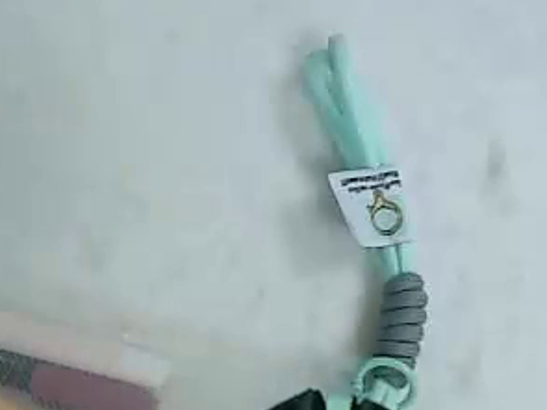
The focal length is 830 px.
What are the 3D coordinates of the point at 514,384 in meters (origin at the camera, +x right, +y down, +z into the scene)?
(0.088, 0.066, 0.294)

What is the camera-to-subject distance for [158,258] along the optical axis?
0.304 m

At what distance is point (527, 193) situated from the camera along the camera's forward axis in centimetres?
31.1

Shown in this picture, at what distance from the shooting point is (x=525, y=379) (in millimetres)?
294

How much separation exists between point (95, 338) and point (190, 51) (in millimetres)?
111

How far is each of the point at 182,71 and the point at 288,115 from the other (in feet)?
0.137

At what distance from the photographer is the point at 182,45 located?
0.324 m

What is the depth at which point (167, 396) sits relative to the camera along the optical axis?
0.960 feet

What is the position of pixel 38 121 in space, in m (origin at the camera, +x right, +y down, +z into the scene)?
(-0.083, -0.029, 0.316)

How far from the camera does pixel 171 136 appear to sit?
0.315 m

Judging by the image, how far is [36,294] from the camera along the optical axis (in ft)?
0.986

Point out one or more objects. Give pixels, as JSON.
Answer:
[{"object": "pull cord", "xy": [355, 143]}]

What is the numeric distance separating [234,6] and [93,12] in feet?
0.168

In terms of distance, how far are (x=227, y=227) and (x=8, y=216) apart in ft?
0.246

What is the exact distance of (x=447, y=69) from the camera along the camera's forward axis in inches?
12.71
